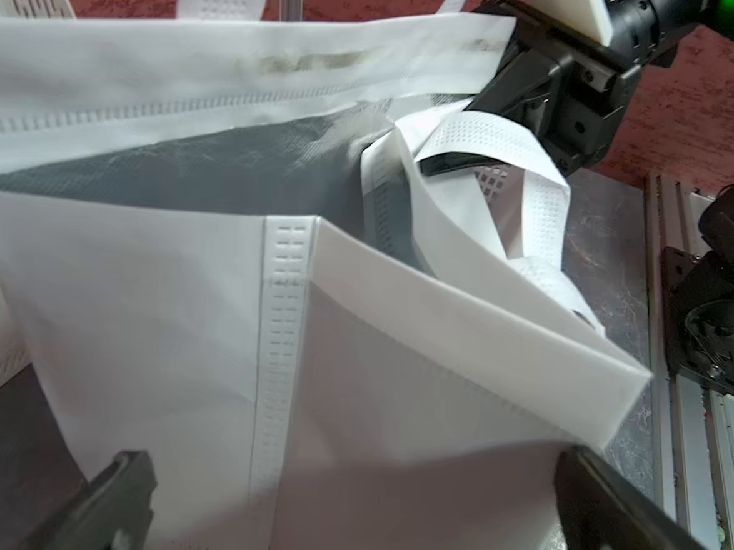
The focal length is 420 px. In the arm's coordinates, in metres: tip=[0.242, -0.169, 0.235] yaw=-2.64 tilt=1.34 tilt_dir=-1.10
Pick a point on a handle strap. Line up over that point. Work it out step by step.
Handle strap: pixel (486, 144)
Spot straight below the gripper: below the picture
Gap right in the picture ≈ 0.065 m
Gap up in the picture ≈ 0.142 m
Picture right, in the arm's axes = (cos(yaw), sin(yaw)) = (cos(-2.64), sin(-2.64)) = (-0.877, -0.481)
Picture up, in the arm's axes = (-sin(yaw), cos(yaw)) = (0.481, -0.877)
Move = gap right × picture right + gap up × picture up = 0.065 × (-0.877, -0.481) + 0.142 × (0.481, -0.877) = (0.011, -0.156) m
Goal = tip + move = (0.242, -0.169) + (0.011, -0.156) = (0.253, -0.325) m
Length of the move = √(0.011² + (-0.156)²) = 0.156 m
Lined up before moving (within 0.02 m)? 0.156 ≥ 0.02, so no
